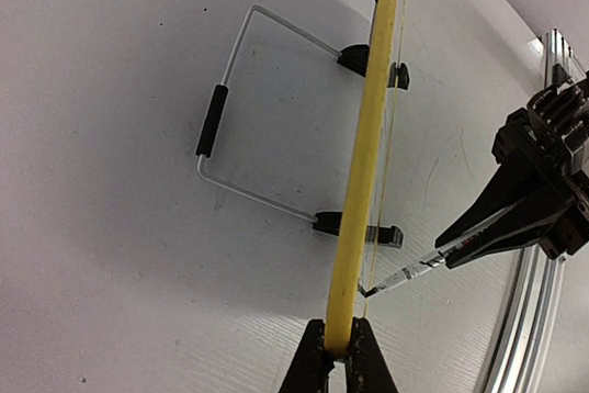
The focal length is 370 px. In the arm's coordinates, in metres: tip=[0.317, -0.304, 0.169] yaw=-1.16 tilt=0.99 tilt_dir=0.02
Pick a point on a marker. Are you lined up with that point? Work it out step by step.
Marker: pixel (432, 258)
Going straight down, the gripper lands at: (217, 309)
Gap right in the image ≈ 0.111 m
Gap up in the image ≈ 0.035 m
Image right, in the arm's axes = (cos(yaw), sin(yaw)) = (cos(-1.16), sin(-1.16)) = (0.399, -0.917)
Image up, in the arm's axes = (-sin(yaw), cos(yaw)) = (0.917, 0.399)
Move = gap right × image right + gap up × image up = 0.111 × (0.399, -0.917) + 0.035 × (0.917, 0.399) = (0.076, -0.088) m
Goal = tip + move = (0.317, -0.304) + (0.076, -0.088) = (0.393, -0.392) m
Length of the move = √(0.076² + (-0.088)²) = 0.116 m
Lined up (within 0.02 m)? 0.116 ≥ 0.02, so no
